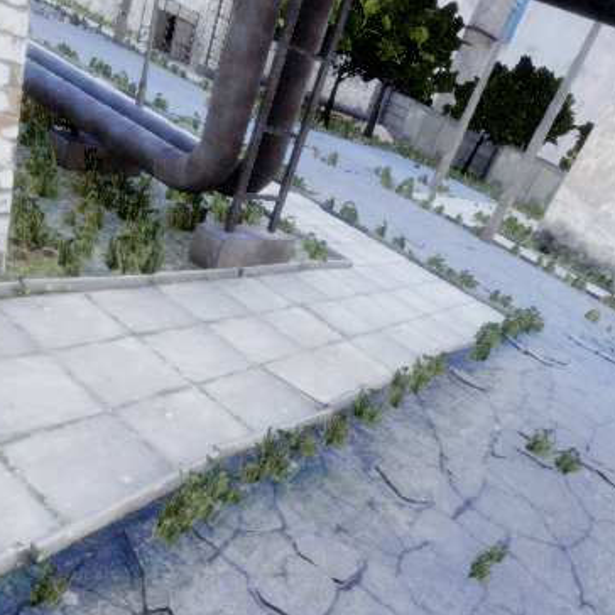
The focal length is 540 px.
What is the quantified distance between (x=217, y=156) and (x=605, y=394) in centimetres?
840

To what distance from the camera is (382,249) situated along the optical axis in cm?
1390

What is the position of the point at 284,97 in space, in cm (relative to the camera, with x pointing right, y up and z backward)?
(-30, 313, -876)

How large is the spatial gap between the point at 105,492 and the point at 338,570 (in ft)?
6.16

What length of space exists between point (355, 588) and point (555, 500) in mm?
3343

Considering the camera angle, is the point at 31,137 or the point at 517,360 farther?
the point at 31,137

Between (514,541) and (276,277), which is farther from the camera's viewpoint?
(276,277)

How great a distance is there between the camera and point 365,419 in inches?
243

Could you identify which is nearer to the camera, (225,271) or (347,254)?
(225,271)

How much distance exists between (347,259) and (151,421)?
7226 mm

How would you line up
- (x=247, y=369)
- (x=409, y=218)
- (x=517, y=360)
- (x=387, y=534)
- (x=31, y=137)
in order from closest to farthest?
(x=387, y=534) < (x=247, y=369) < (x=517, y=360) < (x=31, y=137) < (x=409, y=218)

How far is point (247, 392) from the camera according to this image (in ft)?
19.5

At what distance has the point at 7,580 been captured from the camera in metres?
3.24

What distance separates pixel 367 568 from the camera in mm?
4180

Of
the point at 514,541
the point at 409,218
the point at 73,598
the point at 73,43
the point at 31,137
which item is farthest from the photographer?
the point at 73,43

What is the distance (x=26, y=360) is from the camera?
16.9ft

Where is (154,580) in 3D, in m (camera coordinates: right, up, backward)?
(-1.00, -1.80, -3.45)

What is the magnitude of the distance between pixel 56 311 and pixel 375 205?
14.3m

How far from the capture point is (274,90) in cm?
793

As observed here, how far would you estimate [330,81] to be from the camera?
44.5 metres

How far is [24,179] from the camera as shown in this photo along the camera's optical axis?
890cm

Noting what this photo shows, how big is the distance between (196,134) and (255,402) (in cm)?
1373

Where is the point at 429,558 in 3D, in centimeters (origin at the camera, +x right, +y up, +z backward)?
(109, -225, -451)
